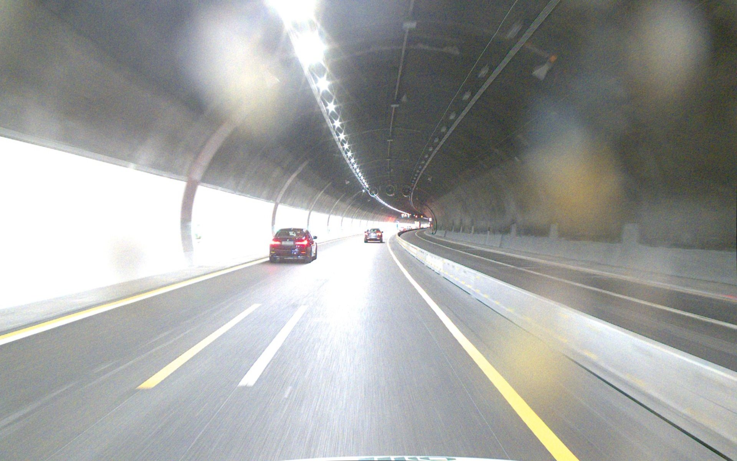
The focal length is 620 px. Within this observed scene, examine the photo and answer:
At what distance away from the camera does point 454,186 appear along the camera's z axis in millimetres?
63540

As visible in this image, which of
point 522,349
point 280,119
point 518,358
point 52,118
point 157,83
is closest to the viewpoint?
point 518,358

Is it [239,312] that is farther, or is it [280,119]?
[280,119]

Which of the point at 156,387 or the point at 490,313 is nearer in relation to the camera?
the point at 156,387

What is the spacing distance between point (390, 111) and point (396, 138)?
1161cm

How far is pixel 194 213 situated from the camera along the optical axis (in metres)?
24.2

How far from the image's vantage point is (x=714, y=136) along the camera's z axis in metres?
16.9

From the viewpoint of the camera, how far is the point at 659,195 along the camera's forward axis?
21.2m

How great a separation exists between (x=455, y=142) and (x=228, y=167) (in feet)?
67.0

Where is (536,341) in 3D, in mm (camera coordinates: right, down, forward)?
(2226, 1509, 8529)

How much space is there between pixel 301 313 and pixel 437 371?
5.02 meters

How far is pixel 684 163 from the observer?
750 inches

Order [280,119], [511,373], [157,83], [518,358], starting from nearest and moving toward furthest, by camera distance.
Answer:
[511,373] < [518,358] < [157,83] < [280,119]

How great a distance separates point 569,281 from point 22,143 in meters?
14.4

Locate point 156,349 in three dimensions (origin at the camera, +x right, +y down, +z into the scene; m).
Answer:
(-2.79, 1.49, 7.93)

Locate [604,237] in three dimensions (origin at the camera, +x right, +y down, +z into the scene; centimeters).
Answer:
(968, 43, 2606)

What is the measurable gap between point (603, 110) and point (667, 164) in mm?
2912

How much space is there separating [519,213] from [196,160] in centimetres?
2531

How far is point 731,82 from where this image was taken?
15.0 metres

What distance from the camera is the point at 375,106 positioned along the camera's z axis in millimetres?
35233

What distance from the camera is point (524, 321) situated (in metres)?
9.66

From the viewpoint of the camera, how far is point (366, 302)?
1297 centimetres
